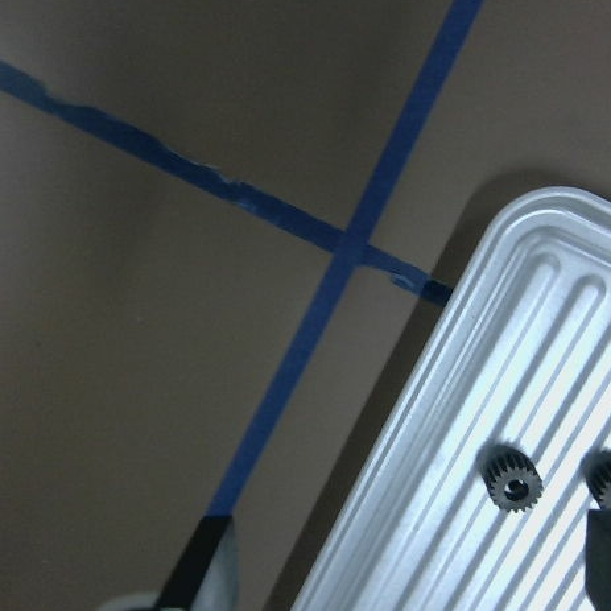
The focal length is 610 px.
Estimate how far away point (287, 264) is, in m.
0.240
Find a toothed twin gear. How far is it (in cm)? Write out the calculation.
Position in the image: (512, 481)
Opposite edges: (492, 500), (531, 462)
Size in the image = √((531 - 492)² + (500 - 462)²) = 54 px
Physical size ≈ 2.2 cm
Depth = focal length × physical size / size in the image = 610 × 2.2 / 54 = 24.9 cm
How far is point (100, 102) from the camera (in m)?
0.230
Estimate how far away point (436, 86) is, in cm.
22.5
